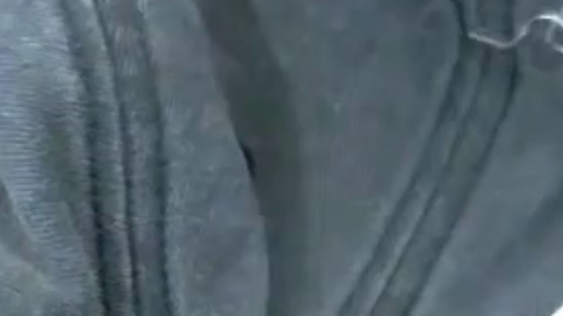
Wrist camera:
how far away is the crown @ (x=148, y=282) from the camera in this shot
Around 13.0 cm.
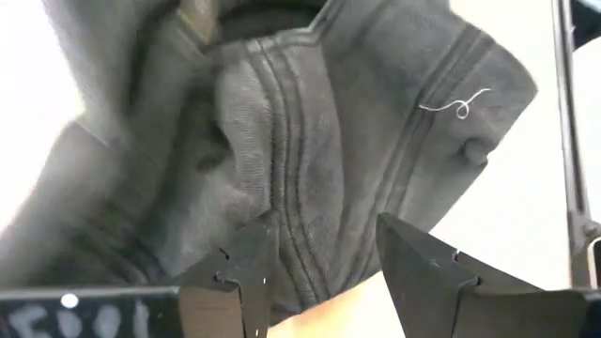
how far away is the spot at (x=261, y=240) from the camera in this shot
Around 7.9 cm.
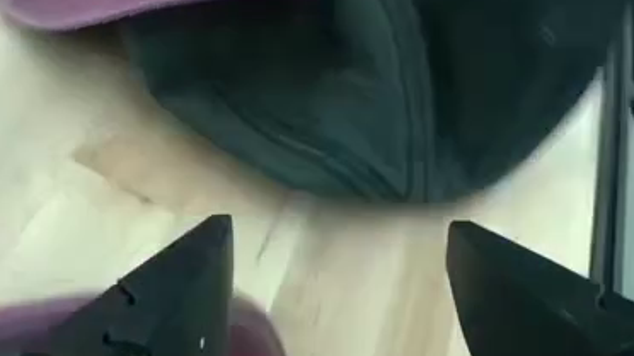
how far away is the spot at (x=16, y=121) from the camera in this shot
Around 22.2 cm.
